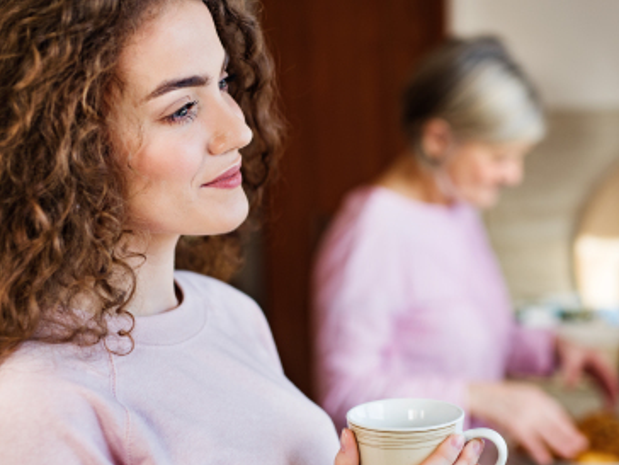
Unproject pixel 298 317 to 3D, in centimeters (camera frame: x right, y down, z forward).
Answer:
(-3, 26, 260)

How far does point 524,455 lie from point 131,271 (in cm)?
102

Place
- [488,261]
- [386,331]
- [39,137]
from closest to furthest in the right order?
[39,137] < [386,331] < [488,261]

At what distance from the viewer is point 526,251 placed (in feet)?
7.67

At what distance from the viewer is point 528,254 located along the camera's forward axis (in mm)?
2337

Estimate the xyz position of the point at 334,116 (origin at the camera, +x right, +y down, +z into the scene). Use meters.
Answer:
(0.07, -0.35, 2.54)

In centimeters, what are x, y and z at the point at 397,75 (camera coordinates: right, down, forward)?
(26, -47, 250)

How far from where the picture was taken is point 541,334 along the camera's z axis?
1856 millimetres

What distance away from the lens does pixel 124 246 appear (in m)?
0.77

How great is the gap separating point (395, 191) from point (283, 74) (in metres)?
0.85

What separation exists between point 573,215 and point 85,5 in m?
1.85

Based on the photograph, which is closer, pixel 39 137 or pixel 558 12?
pixel 39 137

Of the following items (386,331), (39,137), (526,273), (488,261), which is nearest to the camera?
(39,137)

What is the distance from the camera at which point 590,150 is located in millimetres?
2280

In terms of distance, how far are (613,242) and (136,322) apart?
1.79 metres

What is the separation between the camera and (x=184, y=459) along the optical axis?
73cm

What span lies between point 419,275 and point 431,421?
0.91 m

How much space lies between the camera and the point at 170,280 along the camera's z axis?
85cm

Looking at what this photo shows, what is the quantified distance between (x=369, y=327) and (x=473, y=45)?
0.60 m

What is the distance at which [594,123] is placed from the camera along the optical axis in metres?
2.27

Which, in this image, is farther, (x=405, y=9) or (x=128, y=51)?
(x=405, y=9)

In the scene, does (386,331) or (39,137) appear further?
(386,331)

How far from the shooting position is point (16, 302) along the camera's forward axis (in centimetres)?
71
